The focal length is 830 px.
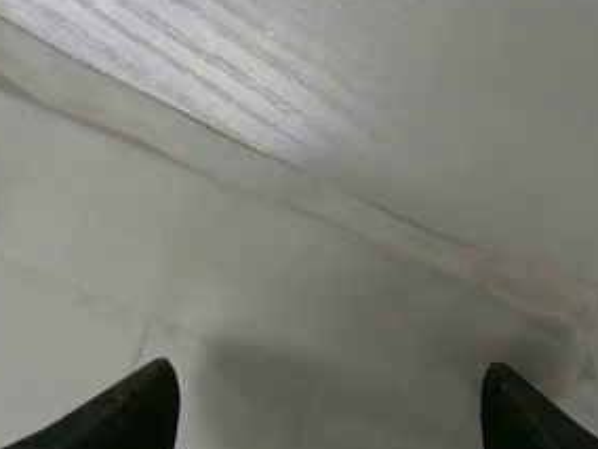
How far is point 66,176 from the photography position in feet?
0.54

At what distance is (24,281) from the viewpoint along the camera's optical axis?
6.72 inches

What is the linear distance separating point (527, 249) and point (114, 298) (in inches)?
3.23

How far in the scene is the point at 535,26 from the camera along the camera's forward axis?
0.15 m

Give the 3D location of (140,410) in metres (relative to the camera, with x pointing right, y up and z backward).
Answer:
(-0.023, -0.027, -0.122)

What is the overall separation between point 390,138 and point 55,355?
0.08m

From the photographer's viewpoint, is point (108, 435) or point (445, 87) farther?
point (445, 87)

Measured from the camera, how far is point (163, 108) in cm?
16.1

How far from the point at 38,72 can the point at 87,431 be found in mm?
83

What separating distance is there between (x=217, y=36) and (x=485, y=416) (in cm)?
8.4

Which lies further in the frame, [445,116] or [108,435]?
[445,116]

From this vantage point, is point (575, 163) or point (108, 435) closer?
point (108, 435)

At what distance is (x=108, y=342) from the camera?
0.17 meters

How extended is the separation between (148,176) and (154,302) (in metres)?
0.03

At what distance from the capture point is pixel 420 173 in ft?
0.51

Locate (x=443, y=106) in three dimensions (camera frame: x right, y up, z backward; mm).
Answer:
(27, 22, -153)

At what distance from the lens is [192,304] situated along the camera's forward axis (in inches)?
6.53

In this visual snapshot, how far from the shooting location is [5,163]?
16.8cm

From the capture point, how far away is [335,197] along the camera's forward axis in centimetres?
15.9

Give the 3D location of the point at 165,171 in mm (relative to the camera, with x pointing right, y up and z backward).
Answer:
(-26, 10, -163)

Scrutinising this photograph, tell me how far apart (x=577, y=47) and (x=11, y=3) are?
0.11 metres
